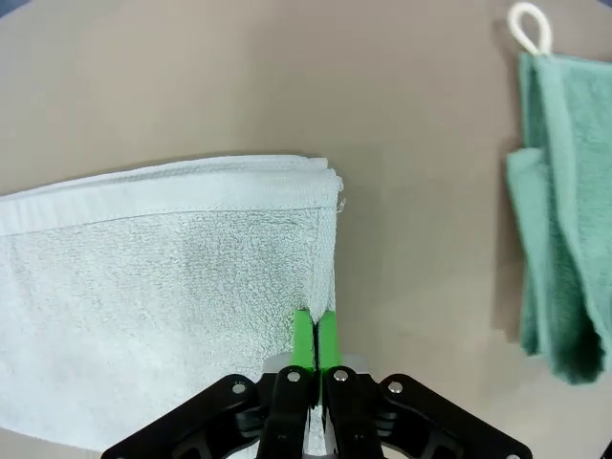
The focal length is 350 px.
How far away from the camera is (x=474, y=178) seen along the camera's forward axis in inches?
6.10

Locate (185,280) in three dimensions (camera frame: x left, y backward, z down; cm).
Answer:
(5.3, -14.2, 1.8)

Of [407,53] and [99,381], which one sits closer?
[407,53]

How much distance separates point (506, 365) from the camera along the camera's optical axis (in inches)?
7.56

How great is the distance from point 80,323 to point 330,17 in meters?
0.190

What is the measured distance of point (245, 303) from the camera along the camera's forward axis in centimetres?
14.4

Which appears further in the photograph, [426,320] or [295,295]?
[426,320]

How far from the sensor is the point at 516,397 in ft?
0.667

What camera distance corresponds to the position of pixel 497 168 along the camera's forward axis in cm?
15.4

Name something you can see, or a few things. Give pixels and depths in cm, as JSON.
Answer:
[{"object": "mint green towel", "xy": [560, 210], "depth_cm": 14.4}, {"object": "cream-white towel", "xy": [162, 287], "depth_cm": 14.3}]

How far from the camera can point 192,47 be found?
12.9 cm

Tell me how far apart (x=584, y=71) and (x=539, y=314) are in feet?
0.454

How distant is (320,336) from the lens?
0.126 meters

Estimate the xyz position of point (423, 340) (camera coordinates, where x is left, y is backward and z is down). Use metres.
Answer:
(-0.064, -0.179, 0.057)

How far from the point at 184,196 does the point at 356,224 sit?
7.7 cm

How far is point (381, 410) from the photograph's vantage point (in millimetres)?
92

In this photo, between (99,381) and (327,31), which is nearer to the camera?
(327,31)

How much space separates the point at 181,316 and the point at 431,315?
0.127 m
